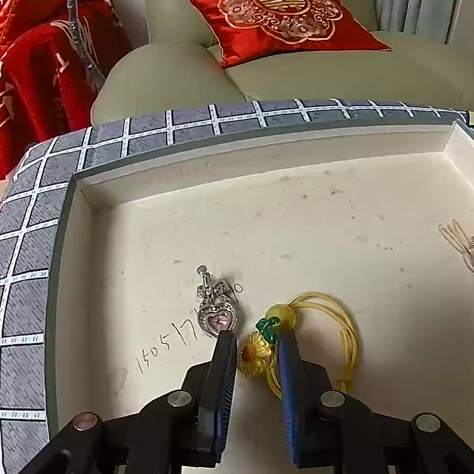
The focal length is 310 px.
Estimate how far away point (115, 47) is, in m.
0.854
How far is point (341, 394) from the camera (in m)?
0.080
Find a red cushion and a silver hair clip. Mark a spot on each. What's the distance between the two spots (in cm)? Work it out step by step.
Red cushion: pixel (289, 11), depth ≈ 55.5 cm
Silver hair clip: pixel (217, 314), depth ≈ 14.0 cm
Offset across the image ≈ 61.3 cm
Depth offset = 55.5 − 14.0 = 41.5 cm
Straight-line distance = √(offset across the image² + depth offset²) = √(61.3² + 41.5²) = 74.0 cm
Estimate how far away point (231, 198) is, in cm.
18.7
